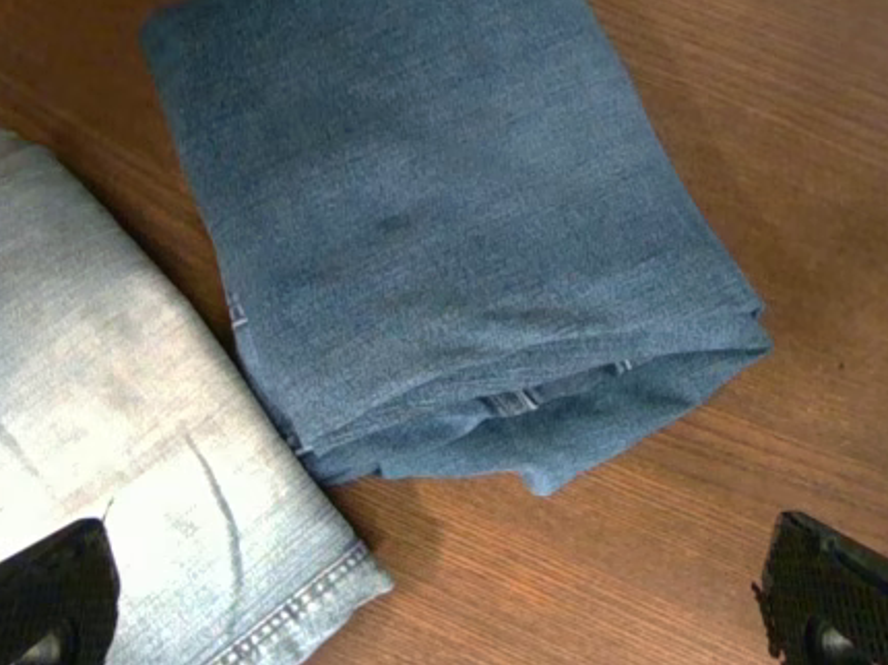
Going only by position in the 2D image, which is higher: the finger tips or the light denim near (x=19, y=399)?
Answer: the light denim near (x=19, y=399)
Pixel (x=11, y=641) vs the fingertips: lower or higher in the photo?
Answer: lower
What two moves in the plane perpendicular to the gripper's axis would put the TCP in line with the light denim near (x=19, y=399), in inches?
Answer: 6.5 inches to the left / 2.8 inches down
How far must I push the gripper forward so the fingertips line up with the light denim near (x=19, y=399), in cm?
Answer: 14.8 centimeters
